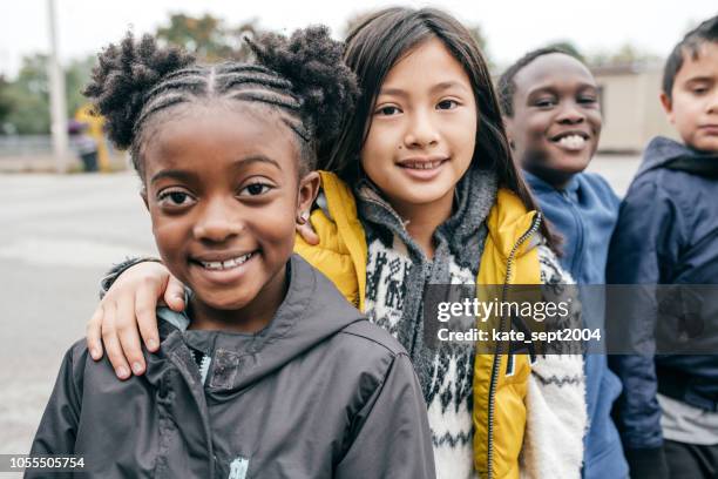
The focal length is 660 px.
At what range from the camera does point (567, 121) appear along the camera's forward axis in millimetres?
2117

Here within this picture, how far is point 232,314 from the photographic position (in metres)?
1.45

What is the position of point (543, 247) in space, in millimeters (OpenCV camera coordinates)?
(500, 21, 1781)

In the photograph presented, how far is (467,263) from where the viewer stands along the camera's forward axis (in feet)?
5.72

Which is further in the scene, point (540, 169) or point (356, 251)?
point (540, 169)

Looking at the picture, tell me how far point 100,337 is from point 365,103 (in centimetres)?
82

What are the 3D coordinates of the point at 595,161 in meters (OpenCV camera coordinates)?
(6.26, -2.07, 17.44)

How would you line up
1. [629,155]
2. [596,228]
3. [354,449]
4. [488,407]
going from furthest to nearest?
[629,155] > [596,228] > [488,407] > [354,449]

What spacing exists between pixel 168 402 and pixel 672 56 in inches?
76.2

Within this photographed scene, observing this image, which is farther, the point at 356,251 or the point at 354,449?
the point at 356,251

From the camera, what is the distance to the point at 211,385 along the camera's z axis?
4.27 feet

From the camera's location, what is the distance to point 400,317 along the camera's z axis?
66.2 inches

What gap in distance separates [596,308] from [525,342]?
1.60ft

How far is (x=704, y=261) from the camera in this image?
6.58ft

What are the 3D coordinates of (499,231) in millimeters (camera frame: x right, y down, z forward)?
(361, -20, 1696)

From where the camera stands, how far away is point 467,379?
167cm

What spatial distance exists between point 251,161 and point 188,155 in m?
0.12

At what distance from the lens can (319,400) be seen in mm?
1288

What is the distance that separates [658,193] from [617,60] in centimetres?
4621

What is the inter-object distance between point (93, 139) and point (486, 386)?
2000 centimetres

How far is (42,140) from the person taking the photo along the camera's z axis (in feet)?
76.3

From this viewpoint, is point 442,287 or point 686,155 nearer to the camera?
point 442,287

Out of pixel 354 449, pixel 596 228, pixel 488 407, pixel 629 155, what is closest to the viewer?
pixel 354 449
